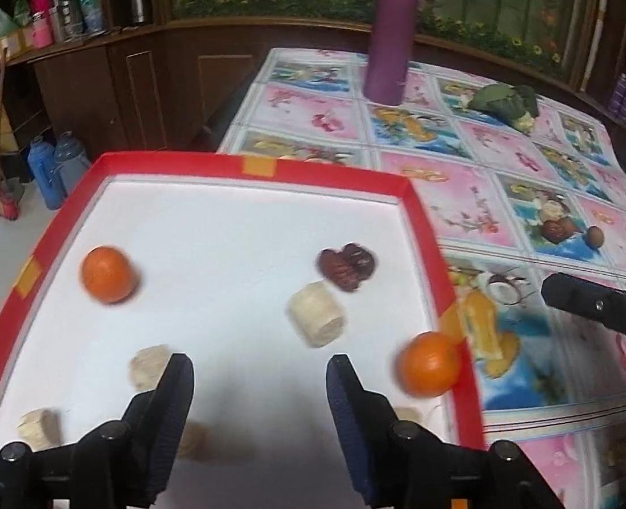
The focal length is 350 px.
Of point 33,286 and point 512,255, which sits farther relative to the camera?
point 512,255

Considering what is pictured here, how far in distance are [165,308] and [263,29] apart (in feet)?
4.20

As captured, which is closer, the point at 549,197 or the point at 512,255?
the point at 512,255

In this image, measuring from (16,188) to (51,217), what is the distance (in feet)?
1.36

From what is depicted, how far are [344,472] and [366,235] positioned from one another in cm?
16.5

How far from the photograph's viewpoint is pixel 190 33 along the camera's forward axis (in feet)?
3.68

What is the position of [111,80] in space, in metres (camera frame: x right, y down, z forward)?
(-0.762, -0.705, 1.101)

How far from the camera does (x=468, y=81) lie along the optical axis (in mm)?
566

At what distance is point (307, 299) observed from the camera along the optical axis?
18.3 centimetres

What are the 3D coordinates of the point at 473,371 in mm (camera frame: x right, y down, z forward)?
(86, 59, 164)

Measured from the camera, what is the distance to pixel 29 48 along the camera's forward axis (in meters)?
1.04

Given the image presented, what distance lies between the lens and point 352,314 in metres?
0.21

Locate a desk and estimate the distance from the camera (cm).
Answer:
[544,160], 43.7 cm

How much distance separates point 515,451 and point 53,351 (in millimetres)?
216

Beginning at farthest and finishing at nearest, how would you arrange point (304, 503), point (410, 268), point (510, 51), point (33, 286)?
point (510, 51) → point (410, 268) → point (33, 286) → point (304, 503)

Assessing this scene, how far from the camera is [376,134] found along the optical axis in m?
0.40

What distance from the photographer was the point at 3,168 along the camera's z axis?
4.558ft

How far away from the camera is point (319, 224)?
0.26 metres
